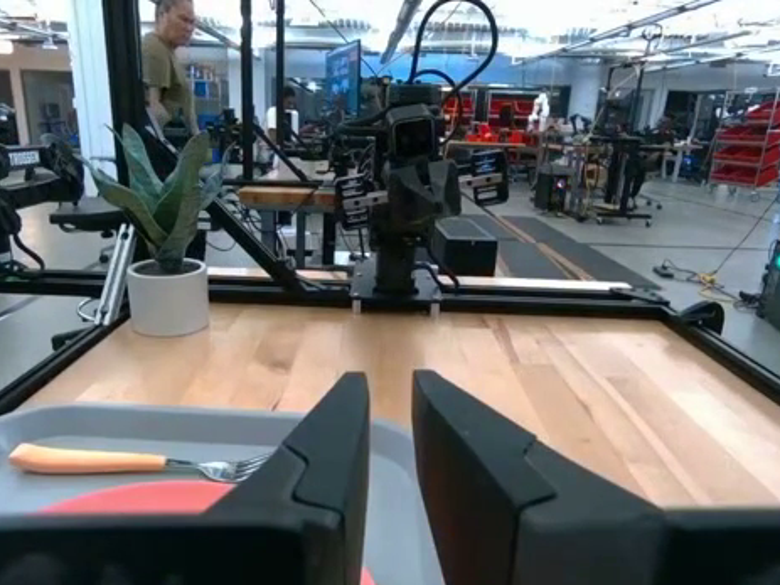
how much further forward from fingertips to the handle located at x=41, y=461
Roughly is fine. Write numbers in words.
twenty-three centimetres
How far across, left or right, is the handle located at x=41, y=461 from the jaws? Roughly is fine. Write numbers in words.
twenty-three centimetres left
